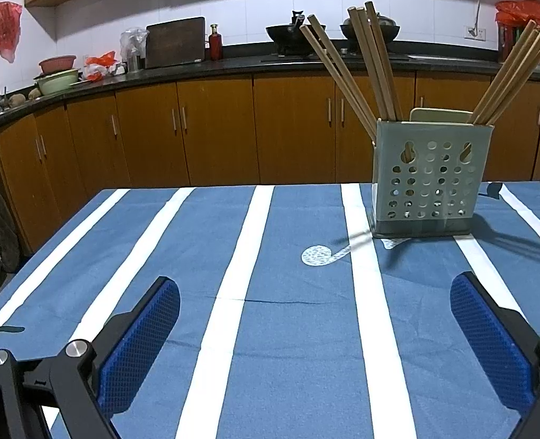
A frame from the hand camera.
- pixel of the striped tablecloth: x=294, y=370
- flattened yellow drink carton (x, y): Not in frame
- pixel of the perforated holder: x=430, y=184
